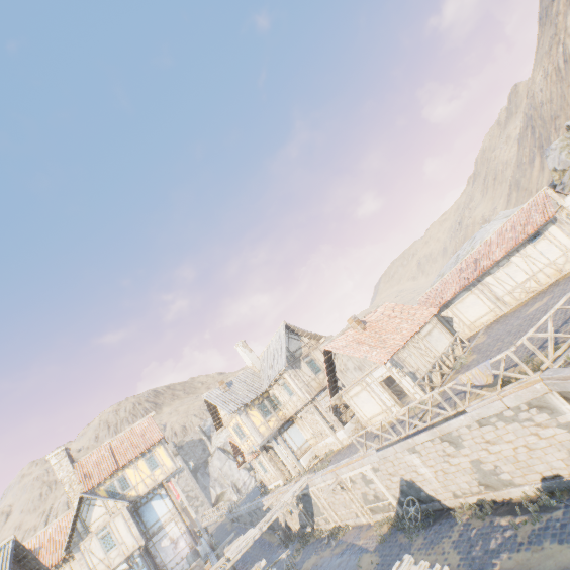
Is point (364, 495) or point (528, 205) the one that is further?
point (528, 205)

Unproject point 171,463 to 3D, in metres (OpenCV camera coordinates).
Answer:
(-10.11, 16.03, 28.92)

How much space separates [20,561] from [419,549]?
22.4m

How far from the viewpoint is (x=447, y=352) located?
1965 centimetres

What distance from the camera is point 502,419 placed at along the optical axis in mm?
10698

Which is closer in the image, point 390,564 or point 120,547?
point 390,564

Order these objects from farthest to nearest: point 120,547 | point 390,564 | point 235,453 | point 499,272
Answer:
point 235,453 → point 120,547 → point 499,272 → point 390,564

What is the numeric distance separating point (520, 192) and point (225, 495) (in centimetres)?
8078

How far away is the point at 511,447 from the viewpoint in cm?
1077

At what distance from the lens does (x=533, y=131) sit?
195ft

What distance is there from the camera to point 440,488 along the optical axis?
44.7 ft

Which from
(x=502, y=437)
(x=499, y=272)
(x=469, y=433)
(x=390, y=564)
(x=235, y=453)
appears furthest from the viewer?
(x=235, y=453)

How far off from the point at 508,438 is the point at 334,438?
14501mm

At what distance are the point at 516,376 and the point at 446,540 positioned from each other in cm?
732

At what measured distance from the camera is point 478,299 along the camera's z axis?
2216 centimetres

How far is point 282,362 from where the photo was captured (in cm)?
2439

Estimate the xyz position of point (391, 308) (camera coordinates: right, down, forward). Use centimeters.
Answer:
(790, 180, 2347)

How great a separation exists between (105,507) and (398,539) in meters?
23.6

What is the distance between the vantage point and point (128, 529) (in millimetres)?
25409

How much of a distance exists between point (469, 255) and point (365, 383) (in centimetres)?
1331

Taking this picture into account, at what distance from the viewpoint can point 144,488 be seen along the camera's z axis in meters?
27.5

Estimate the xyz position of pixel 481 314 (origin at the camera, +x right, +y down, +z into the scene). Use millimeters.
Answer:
(13999, 2163, 22334)
